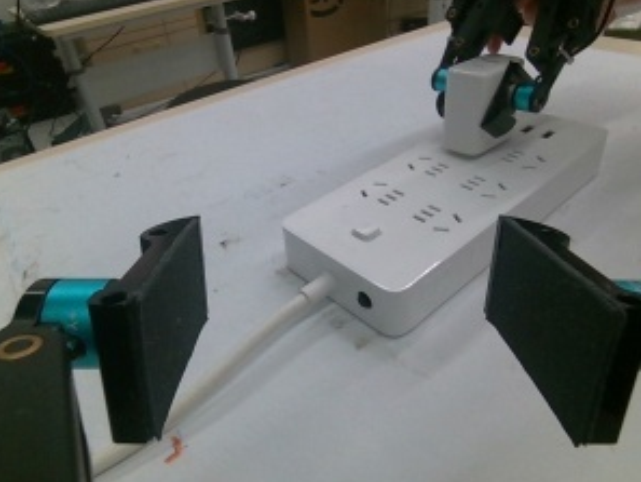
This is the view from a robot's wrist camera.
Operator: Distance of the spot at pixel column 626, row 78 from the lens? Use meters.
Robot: Approximately 0.456m.
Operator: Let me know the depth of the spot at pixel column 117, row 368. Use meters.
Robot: Approximately 0.074m.
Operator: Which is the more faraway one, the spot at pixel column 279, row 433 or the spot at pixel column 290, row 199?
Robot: The spot at pixel column 290, row 199.
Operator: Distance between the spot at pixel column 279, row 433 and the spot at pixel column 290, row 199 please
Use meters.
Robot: Approximately 0.178m.
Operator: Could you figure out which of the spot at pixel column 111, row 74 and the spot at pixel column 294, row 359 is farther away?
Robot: The spot at pixel column 111, row 74.
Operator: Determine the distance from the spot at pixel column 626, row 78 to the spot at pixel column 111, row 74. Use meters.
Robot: Approximately 1.841m.
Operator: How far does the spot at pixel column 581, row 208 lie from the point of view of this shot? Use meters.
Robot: Approximately 0.292m.
